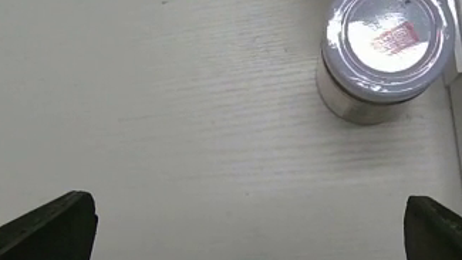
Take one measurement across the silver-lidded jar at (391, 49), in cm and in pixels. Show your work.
Real size ≈ 5.7 cm
Edge pixels: (324, 35), (446, 62)
Size in pixels = √((446 − 324)² + (62 − 35)²) = 125 px
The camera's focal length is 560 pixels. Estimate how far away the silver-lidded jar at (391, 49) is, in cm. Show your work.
Distance = focal length × real size / size in pixels = 560 × 5.7 / 125 = 25.5 cm
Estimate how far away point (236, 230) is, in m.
0.346
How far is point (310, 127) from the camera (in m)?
0.350
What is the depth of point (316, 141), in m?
0.349
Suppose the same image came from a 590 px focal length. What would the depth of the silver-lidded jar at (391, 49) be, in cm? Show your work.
Distance = focal length × real size / size in pixels = 590 × 5.7 / 125 = 26.9 cm
